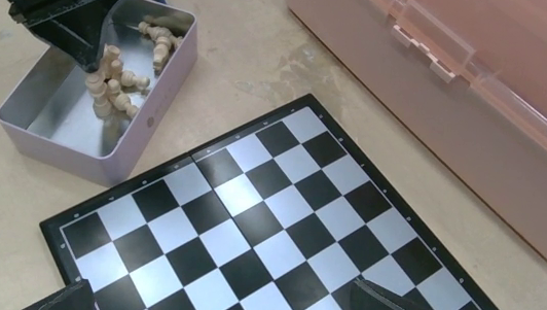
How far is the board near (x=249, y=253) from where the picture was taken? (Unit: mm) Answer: Approx. 362 mm.
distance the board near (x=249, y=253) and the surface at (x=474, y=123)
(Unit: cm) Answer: Approx. 21.5 cm.
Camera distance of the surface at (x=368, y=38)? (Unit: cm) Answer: Approx. 44.4 cm.
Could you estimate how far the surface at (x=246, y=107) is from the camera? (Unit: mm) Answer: Approx. 464 mm.
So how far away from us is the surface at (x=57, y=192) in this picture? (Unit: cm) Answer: Approx. 38.5 cm.
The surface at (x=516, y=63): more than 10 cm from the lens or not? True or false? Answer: True.
